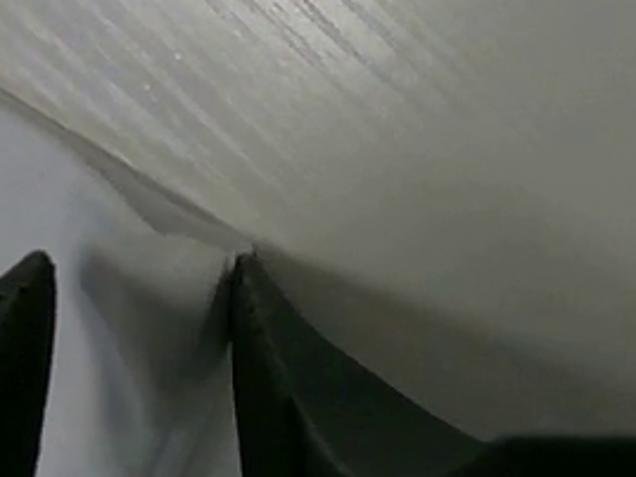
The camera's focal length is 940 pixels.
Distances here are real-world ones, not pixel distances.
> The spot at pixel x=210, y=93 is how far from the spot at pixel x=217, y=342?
4.0 centimetres
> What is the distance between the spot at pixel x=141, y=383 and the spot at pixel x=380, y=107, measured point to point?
6.1 centimetres
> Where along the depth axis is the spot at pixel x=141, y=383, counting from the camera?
15.8 centimetres
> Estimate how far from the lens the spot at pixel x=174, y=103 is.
14.8 centimetres
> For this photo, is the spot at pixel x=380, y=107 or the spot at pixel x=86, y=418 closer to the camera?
The spot at pixel x=380, y=107
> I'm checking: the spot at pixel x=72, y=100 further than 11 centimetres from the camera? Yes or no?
Yes
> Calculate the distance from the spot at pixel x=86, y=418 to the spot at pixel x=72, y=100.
5.6 centimetres
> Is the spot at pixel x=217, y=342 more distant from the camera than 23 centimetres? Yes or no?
No
